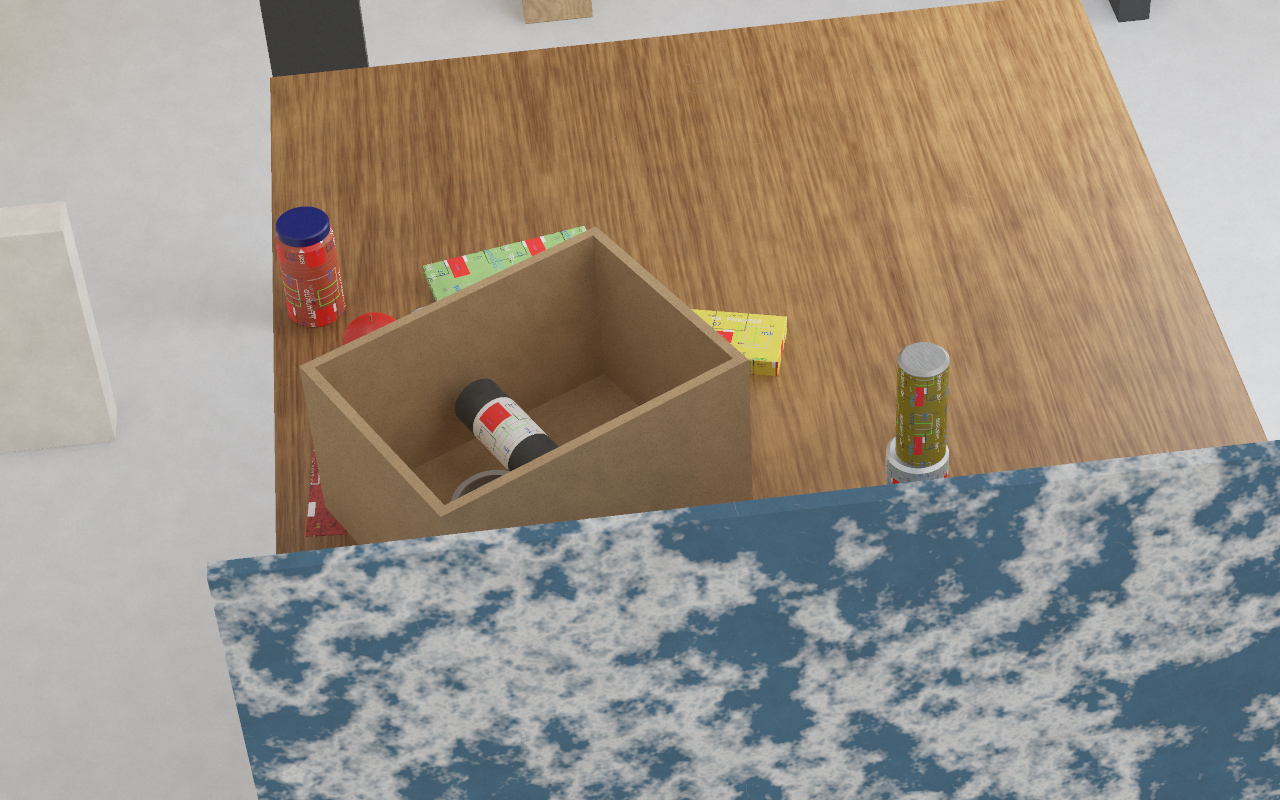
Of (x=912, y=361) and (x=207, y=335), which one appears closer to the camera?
(x=912, y=361)

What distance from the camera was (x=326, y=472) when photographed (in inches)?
118.05

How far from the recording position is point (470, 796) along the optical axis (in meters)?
2.673

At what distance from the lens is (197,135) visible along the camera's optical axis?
5167 mm

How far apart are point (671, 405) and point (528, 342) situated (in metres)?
0.305

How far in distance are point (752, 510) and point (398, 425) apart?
0.708 metres

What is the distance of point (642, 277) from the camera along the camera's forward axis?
299.8cm

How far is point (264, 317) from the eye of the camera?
474.5cm

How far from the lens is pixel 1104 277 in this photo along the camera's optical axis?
3300mm

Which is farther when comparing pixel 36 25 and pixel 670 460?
pixel 36 25

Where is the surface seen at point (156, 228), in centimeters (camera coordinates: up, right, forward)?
(32.4, -91.5, 495.4)

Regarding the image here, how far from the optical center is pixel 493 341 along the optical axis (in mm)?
3058

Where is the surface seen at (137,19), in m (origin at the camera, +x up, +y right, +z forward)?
(0.797, -1.052, 5.482)

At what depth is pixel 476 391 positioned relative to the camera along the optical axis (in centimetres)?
302.6

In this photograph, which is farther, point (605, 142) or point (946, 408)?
point (605, 142)

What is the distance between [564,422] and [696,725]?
0.606 m

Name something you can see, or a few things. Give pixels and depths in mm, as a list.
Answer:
- can (922, 404): 2665 mm

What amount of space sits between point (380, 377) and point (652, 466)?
33.8 cm
